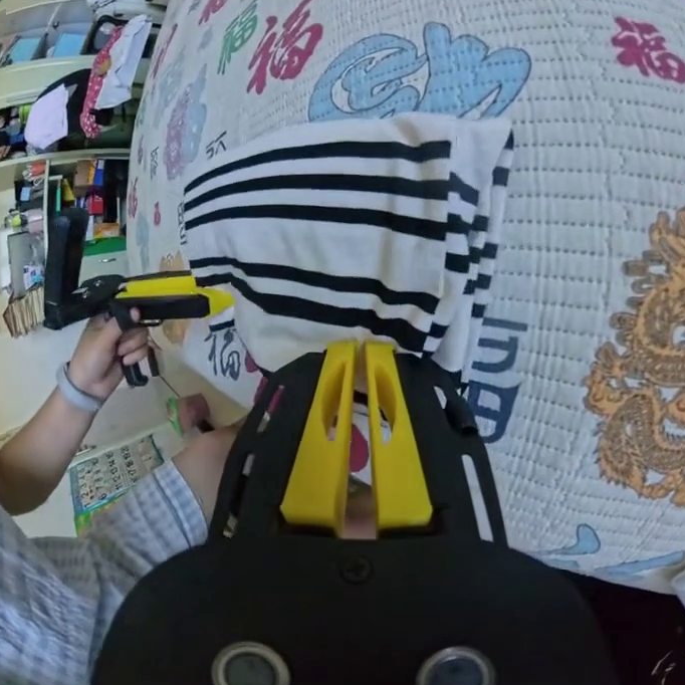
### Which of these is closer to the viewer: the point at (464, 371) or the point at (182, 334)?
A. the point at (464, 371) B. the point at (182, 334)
A.

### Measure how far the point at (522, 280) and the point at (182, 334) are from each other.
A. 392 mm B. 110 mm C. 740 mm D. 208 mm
A.

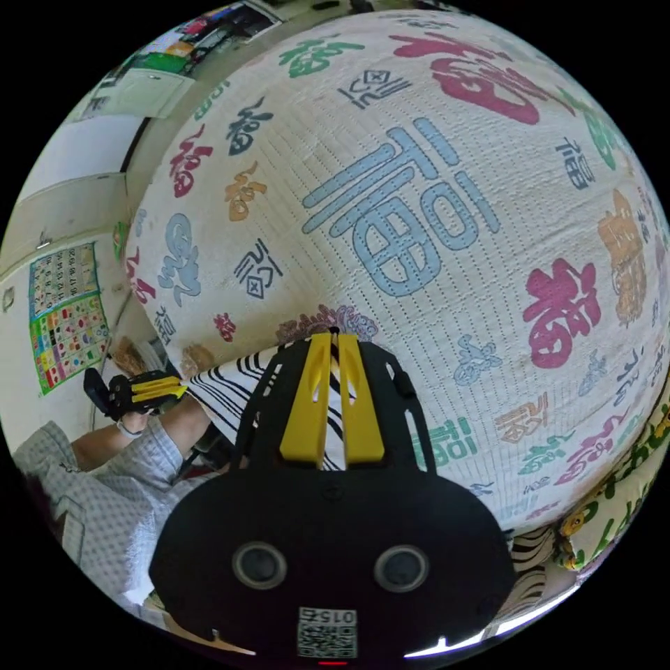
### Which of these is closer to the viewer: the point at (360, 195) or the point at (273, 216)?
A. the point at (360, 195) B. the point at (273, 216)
A.

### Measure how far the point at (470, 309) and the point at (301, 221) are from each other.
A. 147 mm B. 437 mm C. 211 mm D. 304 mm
A.

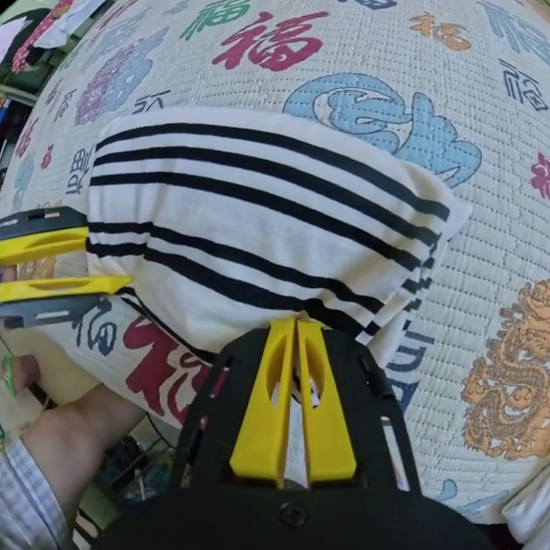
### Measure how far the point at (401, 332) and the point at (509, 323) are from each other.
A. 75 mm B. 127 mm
A.

